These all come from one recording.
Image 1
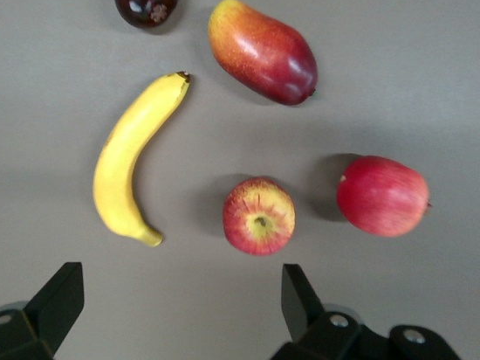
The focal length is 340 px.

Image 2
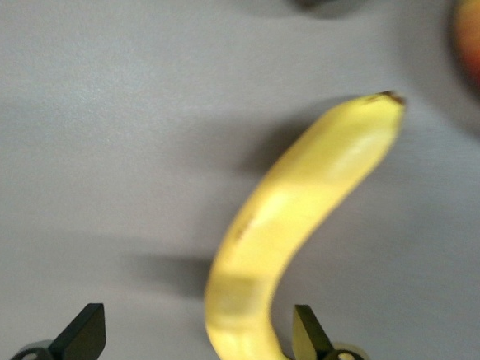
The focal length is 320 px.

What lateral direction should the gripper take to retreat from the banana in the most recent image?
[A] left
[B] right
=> [A] left
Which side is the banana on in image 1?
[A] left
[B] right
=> [A] left
